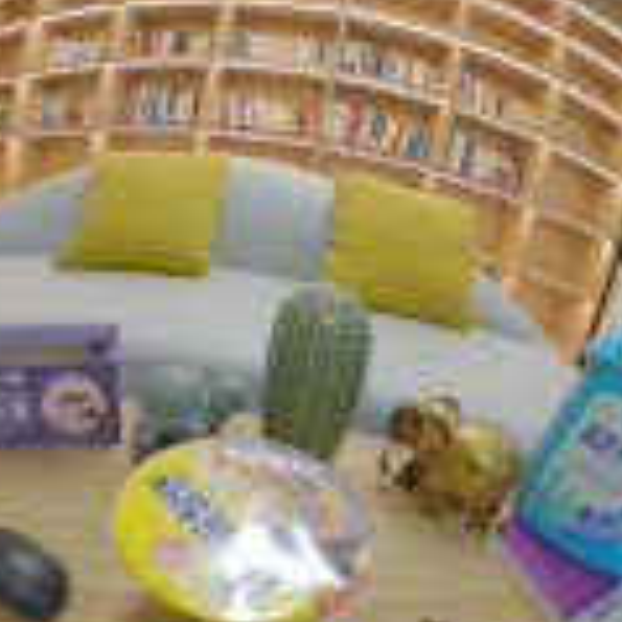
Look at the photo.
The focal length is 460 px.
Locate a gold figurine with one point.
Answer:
(446, 462)
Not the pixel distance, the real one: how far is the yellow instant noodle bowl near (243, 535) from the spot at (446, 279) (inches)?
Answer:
39.7 inches
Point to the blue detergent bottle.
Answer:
(619, 452)
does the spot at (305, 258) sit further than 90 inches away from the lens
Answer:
Nope.
